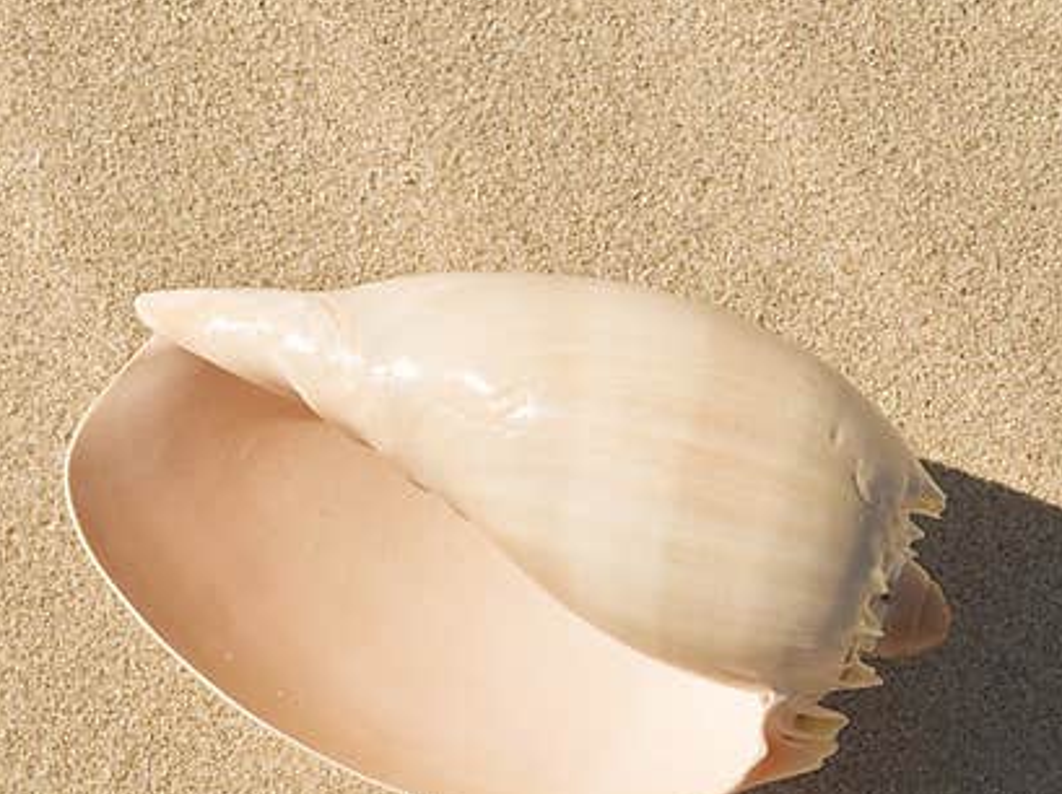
Input: Camera distance of the seashell at (512, 533)? Use a full sentence.
Output: The camera's distance to the seashell at (512, 533) comes out to 85.2 cm.
Input: what depth is the cream colored shell at (614, 455) at
Use a full sentence.
Output: The cream colored shell at (614, 455) lies at roughly 84.0 cm from the camera.
Input: Roughly how long would you say the cream colored shell at (614, 455) is? Use a full sentence.
Output: Tip to tip, the cream colored shell at (614, 455) measures about 18.1 cm.
